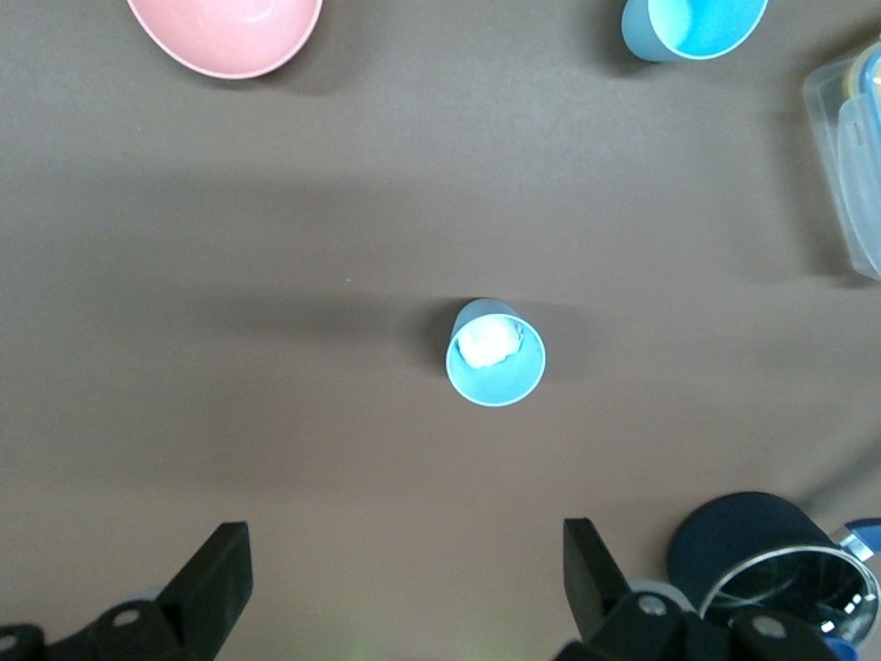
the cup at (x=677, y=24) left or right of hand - right
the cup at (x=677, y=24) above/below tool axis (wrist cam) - 27 cm up
